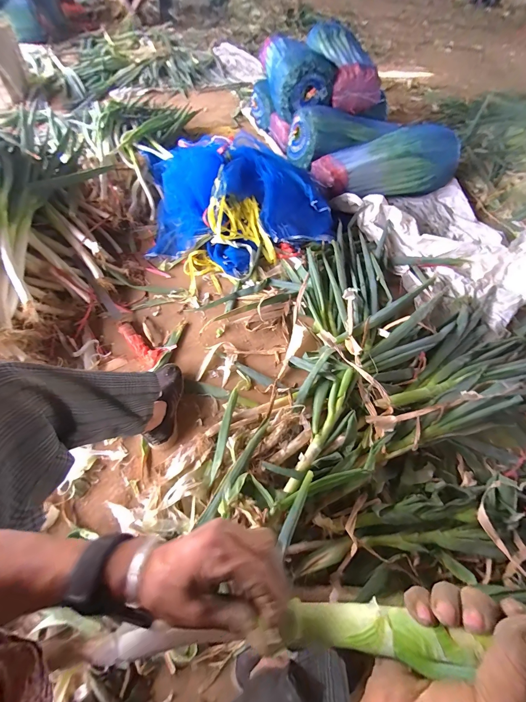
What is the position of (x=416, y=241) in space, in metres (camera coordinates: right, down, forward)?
(0.648, -0.463, 1.197)

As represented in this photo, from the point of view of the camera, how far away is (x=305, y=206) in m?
1.111

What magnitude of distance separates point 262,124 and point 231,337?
1.737m

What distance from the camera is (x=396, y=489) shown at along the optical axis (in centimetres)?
69.7

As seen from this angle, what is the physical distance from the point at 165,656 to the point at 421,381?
2.801 ft

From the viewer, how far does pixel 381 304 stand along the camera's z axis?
1048mm

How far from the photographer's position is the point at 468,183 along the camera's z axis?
1.515m

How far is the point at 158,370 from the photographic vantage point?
2.697 ft

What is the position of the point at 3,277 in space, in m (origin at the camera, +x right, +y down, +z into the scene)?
(-0.734, -0.207, 0.804)

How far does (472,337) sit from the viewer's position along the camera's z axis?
95.8 cm

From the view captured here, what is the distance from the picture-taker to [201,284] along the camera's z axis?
1.073 metres

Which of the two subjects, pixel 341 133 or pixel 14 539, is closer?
pixel 14 539

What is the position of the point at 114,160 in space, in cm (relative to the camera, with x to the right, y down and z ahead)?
(-60.4, -77.2, 115.2)

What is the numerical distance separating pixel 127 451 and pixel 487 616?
0.742 meters

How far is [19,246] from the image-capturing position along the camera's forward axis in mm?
870

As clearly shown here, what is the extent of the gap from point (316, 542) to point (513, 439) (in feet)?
1.991

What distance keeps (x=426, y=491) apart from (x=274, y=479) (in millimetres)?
382

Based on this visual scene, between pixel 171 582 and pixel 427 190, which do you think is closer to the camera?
pixel 171 582

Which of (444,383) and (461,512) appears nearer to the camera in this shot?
(461,512)

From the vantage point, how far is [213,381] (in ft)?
2.832

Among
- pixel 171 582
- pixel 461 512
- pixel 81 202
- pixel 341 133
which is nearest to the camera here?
pixel 171 582

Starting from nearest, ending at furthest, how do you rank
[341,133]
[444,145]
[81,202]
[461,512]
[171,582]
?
[171,582] < [461,512] < [81,202] < [444,145] < [341,133]

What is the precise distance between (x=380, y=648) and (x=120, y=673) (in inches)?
23.67
